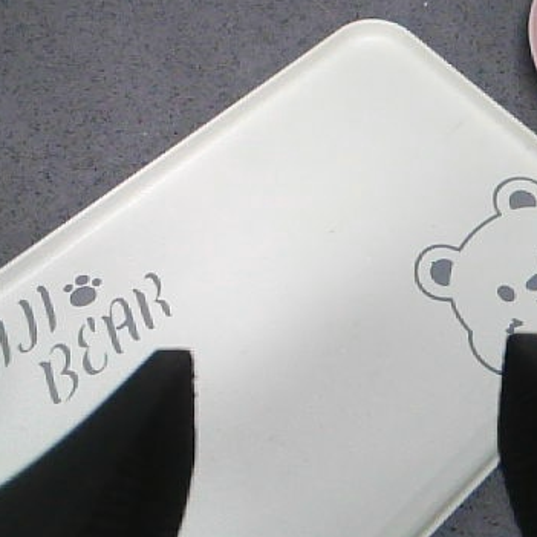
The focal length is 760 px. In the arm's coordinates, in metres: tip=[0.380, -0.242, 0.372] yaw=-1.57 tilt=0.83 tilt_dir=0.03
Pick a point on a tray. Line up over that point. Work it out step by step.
Tray: pixel (346, 244)
Going straight down, the gripper lands at: (342, 514)
Offset right in the image ≈ 0.002 m
Offset up in the image ≈ 0.146 m
Image right, in the arm's axes = (cos(yaw), sin(yaw)) = (cos(-1.57), sin(-1.57)) = (0.001, -1.000)
Image up, in the arm's axes = (-sin(yaw), cos(yaw)) = (1.000, 0.001)
Move = offset right × image right + offset up × image up = 0.002 × (0.001, -1.000) + 0.146 × (1.000, 0.001) = (0.146, -0.002) m
New position = tip + move = (0.380, -0.242) + (0.146, -0.002) = (0.526, -0.244) m
Distance to move = √(0.146² + (-0.002)²) = 0.146 m
Lined up before moving (within 0.02 m)? 0.146 ≥ 0.02, so no
